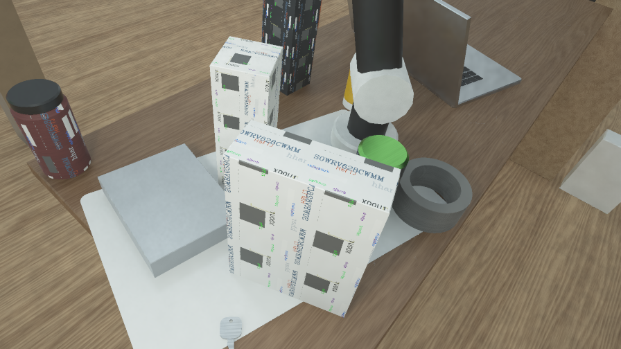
Work out whether the box at <168, 207> or the key at <231, 329> is the more distant one. -> The box
Find which of the laptop at <445, 54> and the surface at <322, 271> lies farther from the camera. -> The laptop at <445, 54>
Am I right that the surface at <196, 246> is closer to the camera than the surface at <95, 311>, or not? -> Yes
Need depth of the surface at <249, 240> from the camera. -> 0.420 m
